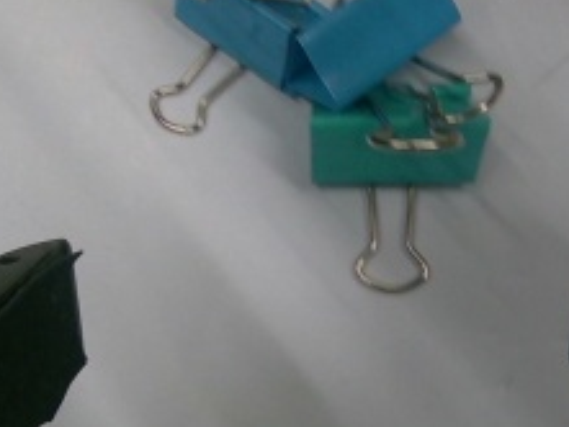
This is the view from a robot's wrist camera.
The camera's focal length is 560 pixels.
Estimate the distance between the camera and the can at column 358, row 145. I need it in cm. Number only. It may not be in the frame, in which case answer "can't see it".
can't see it
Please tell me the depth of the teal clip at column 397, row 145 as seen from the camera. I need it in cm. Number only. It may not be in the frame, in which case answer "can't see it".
13.2
